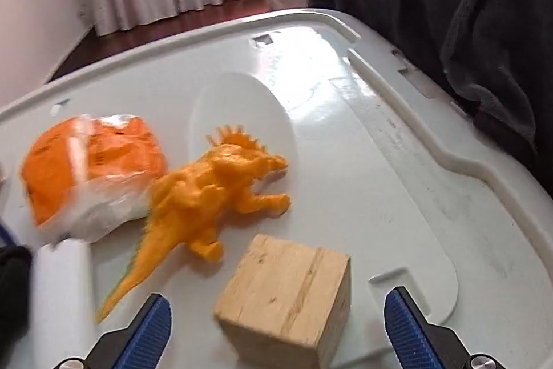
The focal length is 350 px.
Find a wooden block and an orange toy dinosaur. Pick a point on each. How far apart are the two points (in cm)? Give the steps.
Wooden block: pixel (281, 310), depth: about 10.1 cm
Orange toy dinosaur: pixel (189, 196), depth: about 14.3 cm
Difference across the image: about 5.2 cm
Depth difference = 14.3 - 10.1 = 4.2 cm
Distance = sqrt(difference across the image^2 + depth difference^2) = sqrt(5.2^2 + 4.2^2) = 6.7 cm
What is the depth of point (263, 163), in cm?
16.3
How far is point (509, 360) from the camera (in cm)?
10.8
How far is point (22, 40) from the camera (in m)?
0.961
